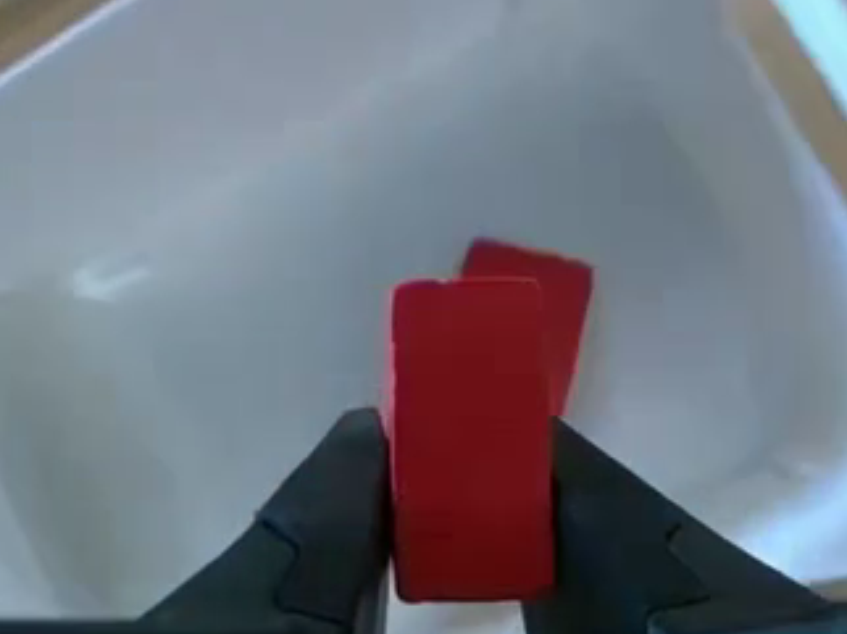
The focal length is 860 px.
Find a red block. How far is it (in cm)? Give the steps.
Location: (466, 395)
Edge pixels: (465, 283), (474, 598)
Apparent span = √((474 - 465)² + (598 - 283)²) = 315 px
Physical span ≈ 3.0 cm
Distance = focal length × physical span / apparent span = 860 × 3.0 / 315 = 8.2 cm
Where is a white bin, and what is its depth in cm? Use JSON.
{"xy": [159, 169], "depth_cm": 20.5}
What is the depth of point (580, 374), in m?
0.201
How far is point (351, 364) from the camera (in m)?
0.211
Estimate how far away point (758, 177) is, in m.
0.199
